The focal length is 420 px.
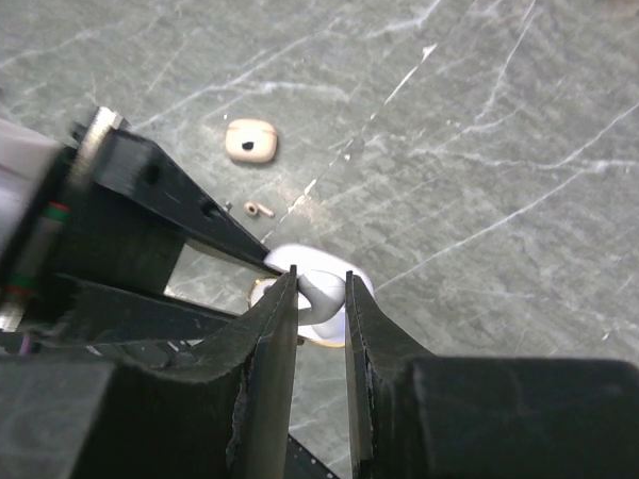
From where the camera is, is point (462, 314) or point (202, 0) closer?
point (462, 314)

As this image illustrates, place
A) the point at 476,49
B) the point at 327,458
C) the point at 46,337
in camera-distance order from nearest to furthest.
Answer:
the point at 46,337 → the point at 327,458 → the point at 476,49

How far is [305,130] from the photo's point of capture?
0.463 meters

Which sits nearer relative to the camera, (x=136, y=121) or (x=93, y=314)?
(x=93, y=314)

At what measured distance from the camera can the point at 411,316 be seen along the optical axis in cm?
42.8

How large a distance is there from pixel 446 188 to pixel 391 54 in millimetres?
170

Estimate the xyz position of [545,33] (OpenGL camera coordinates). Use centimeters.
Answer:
(26.9, 24.5, -47.8)

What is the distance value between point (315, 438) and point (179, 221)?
322mm

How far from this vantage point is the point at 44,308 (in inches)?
5.31

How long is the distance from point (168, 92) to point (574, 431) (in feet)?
1.686

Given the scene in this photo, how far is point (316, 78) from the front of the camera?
0.473 metres

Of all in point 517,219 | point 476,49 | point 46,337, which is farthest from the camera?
point 476,49

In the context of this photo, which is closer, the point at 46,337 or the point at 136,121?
the point at 46,337

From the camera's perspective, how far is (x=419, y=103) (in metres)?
0.466

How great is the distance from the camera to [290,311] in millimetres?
131

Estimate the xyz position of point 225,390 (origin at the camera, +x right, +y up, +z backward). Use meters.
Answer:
(-0.014, -0.023, -0.064)

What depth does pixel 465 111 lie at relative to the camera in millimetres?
464

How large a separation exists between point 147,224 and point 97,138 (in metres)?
0.045

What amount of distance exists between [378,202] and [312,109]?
0.129 meters

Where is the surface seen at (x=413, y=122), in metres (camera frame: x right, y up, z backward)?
(0.106, 0.130, -0.463)

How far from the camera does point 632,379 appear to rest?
1.26 inches

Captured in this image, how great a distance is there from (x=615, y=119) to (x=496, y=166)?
6.05 inches

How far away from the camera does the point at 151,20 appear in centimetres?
48.8
